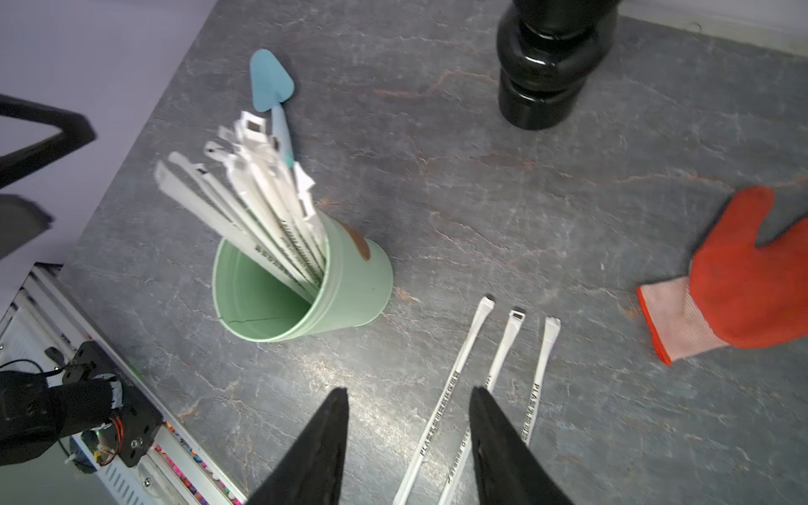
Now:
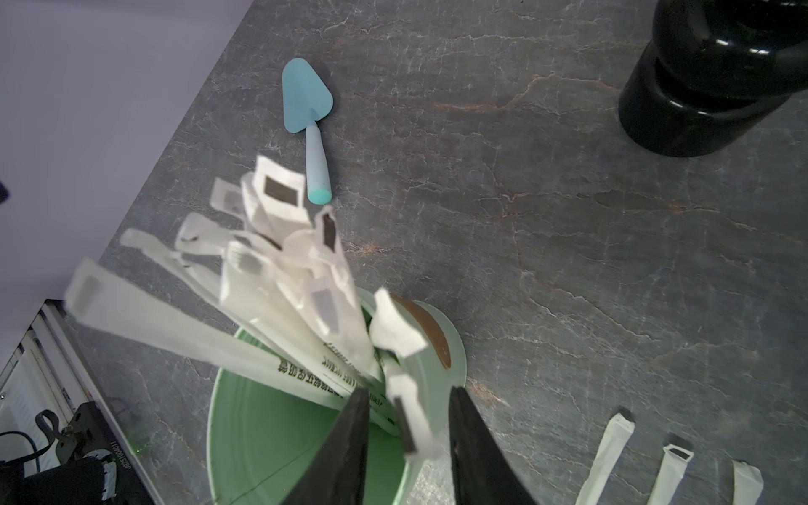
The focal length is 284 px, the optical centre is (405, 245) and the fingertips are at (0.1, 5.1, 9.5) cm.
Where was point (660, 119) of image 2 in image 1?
[514, 105]
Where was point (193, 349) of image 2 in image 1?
[205, 220]
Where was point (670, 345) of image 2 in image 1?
[518, 252]
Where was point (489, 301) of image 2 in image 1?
[409, 234]
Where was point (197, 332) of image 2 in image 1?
[210, 212]
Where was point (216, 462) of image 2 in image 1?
[219, 303]
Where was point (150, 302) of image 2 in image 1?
[185, 191]
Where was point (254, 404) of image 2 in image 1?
[241, 272]
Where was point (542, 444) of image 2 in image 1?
[439, 323]
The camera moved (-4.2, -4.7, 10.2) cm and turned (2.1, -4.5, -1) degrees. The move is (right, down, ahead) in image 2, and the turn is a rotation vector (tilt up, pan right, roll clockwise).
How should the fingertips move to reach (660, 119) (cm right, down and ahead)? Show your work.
In image 1: (514, 105)
Lens distortion: small
With the camera's turn undone = (514, 105) rotated by (-2.1, 4.5, 1) degrees = (541, 115)
Disparity in x = 541 - 660 = -119 px
Pixels from centre = 541 - 405 = 136 px
Depth = (focal length · move right - pixels from centre · move ahead) / disparity = (284 · (-4.2) - 136 · 10.2) / (-119) = (-1192.8 - 1387.2) / (-119) = -2580 / (-119) = 21.7 cm
Right of the camera ≈ 19.5 cm
Down from the camera ≈ -9.0 cm
Offset = (right, down, depth) - fingertips = (19.5, -9.0, 21.7) - (0.1, 5.1, 9.5) = (19.4, -14.1, 12.2) cm
Between the fingers? no
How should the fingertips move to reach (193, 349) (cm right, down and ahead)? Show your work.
In image 1: (205, 220)
Lens distortion: small
With the camera's turn undone = (205, 220) rotated by (-2.1, 4.5, 1) degrees = (237, 228)
Disparity in y = 228 - 349 = -121 px
Pixels from centre = 228 - 245 = -17 px
Depth = (focal length · move down - pixels from centre · move ahead) / disparity = (284 · (-4.7) - (-17) · 10.2) / (-121) = (-1334.8 - (-173.4)) / (-121) = -1161.4 / (-121) = 9.6 cm
Right of the camera ≈ -7.2 cm
Down from the camera ≈ 3.3 cm
Offset = (right, down, depth) - fingertips = (-7.2, 3.3, 9.6) - (0.1, 5.1, 9.5) = (-7.3, -1.8, 0.1) cm
Between the fingers? no
